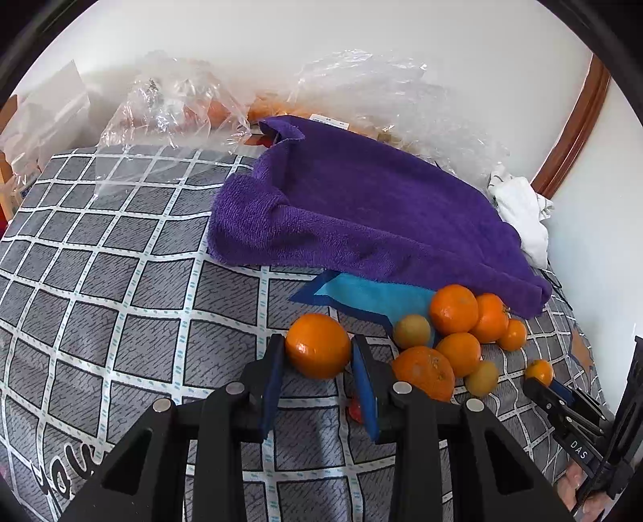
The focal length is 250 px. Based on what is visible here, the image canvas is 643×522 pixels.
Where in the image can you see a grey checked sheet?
(120,304)

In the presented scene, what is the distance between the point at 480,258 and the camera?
0.244 metres

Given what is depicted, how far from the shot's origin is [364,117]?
0.332 metres

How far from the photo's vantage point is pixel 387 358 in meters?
0.141

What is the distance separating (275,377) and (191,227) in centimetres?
12.0

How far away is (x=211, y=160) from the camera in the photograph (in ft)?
0.665

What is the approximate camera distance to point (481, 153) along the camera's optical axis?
351mm

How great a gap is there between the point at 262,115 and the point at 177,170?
0.604 ft

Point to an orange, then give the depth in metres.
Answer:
(318, 345), 0.104 metres

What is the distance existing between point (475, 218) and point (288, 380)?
1.172ft

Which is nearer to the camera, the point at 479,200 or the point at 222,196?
the point at 222,196

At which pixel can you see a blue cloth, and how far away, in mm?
(370,295), 168 mm

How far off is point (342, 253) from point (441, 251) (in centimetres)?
7.6

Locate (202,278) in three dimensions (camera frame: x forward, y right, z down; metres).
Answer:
(0.129, -0.065, 0.000)

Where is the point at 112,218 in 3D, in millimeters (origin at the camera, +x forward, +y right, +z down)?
(137, -158, -47)

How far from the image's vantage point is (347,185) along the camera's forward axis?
24.3cm

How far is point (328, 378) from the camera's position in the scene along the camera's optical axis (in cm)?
11.0

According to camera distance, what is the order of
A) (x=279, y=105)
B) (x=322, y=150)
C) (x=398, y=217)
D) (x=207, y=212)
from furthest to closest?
(x=279, y=105), (x=322, y=150), (x=398, y=217), (x=207, y=212)

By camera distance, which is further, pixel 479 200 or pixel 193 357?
pixel 479 200

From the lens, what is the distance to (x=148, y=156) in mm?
179
